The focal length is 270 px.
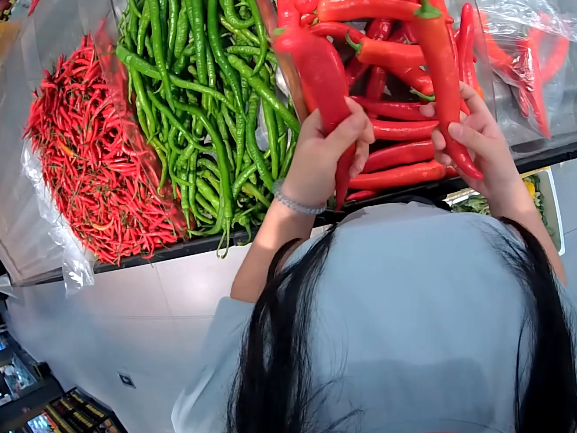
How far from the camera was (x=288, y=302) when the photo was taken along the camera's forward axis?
20.7cm

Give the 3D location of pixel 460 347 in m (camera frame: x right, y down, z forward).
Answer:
(0.107, 0.087, 0.133)

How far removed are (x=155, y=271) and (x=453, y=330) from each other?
205.7cm

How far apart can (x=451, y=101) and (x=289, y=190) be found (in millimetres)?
184

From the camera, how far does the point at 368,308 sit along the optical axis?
0.590 ft

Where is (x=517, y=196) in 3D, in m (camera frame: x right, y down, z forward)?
(0.251, -0.021, 0.219)

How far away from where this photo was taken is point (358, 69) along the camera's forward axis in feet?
1.142

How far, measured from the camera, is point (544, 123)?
0.278m

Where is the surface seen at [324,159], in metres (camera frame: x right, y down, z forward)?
(0.031, -0.050, 0.231)

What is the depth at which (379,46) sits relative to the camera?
0.278 metres

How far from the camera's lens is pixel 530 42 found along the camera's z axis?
21.1cm

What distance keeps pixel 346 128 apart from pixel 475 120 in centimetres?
15.1

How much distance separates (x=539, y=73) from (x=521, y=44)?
0.057 meters

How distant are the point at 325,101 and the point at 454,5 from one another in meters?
0.313

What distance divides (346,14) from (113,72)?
1.394 ft

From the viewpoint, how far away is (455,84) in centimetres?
19.4

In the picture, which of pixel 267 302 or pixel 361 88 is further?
pixel 361 88

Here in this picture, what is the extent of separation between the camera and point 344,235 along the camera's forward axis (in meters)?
0.243

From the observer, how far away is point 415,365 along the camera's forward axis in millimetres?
136
